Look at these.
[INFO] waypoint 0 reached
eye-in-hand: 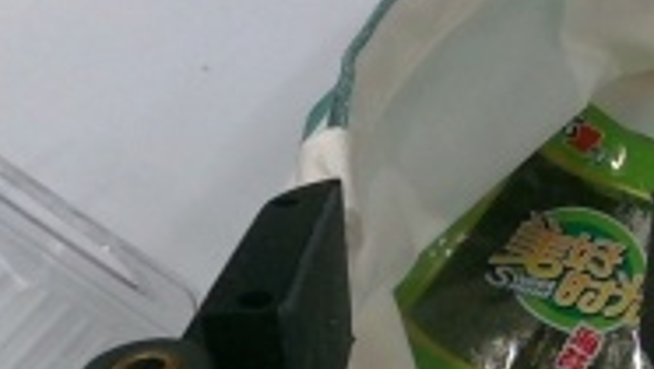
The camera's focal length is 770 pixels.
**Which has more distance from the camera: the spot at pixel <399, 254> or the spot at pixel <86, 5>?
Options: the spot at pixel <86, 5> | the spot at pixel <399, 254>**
the spot at pixel <86, 5>

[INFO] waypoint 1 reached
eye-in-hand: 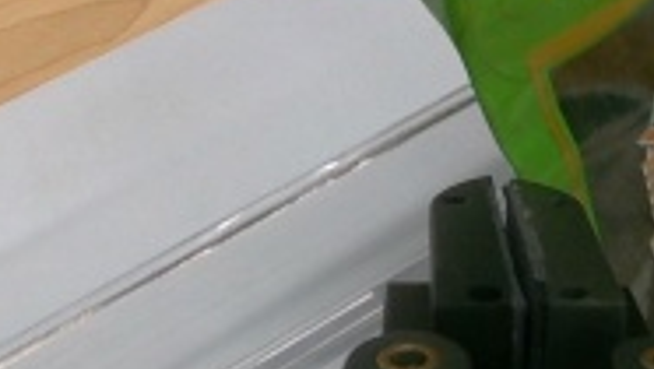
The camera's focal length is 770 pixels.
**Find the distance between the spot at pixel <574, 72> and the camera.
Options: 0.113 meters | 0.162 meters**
0.113 meters

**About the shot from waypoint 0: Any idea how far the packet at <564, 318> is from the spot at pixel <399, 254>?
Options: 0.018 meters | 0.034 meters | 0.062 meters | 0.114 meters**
0.062 meters

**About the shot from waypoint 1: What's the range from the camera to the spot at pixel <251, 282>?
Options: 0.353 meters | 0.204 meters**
0.204 meters

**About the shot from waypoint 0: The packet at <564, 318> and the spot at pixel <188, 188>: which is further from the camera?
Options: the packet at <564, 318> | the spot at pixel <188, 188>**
the spot at pixel <188, 188>

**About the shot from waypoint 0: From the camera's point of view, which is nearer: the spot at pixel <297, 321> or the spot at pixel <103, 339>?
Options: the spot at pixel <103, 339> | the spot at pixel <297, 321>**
the spot at pixel <297, 321>

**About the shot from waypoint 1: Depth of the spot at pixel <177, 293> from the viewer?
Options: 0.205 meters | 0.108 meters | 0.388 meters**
0.205 meters

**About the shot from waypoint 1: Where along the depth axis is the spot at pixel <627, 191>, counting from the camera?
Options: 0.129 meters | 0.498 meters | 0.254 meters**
0.129 meters

